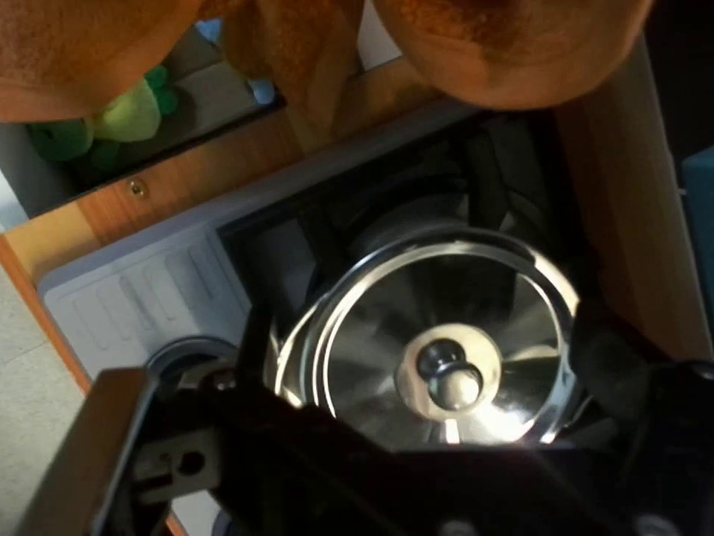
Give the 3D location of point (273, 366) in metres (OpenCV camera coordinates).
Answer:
(-0.022, 0.026, 0.142)

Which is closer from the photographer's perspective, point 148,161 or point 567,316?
point 567,316

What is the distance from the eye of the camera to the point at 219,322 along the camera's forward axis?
8.50 inches

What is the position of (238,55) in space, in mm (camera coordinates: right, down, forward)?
(-59, -105, 268)

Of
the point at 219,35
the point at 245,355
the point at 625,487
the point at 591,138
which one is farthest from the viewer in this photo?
the point at 219,35

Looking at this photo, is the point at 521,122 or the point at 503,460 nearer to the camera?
the point at 503,460

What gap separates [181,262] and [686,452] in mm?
173

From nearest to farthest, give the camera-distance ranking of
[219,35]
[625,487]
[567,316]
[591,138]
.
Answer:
[625,487], [567,316], [591,138], [219,35]

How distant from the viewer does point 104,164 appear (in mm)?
271

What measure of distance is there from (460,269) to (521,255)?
0.81 inches

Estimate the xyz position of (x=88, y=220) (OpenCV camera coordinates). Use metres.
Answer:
(-0.106, -0.019, 0.213)

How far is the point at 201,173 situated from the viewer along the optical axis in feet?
0.715

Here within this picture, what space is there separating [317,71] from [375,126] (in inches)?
1.35

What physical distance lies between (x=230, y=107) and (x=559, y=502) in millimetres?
265

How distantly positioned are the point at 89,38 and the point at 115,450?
4.99 inches

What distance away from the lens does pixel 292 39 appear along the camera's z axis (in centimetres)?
18.6

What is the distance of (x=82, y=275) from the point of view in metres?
0.204

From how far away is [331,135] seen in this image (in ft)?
0.713

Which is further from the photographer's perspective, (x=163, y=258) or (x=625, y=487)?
(x=163, y=258)

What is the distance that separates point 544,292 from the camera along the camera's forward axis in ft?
0.592

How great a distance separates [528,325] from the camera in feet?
0.596

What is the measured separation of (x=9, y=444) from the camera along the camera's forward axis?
2.574 ft

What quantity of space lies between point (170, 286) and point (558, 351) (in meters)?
0.143
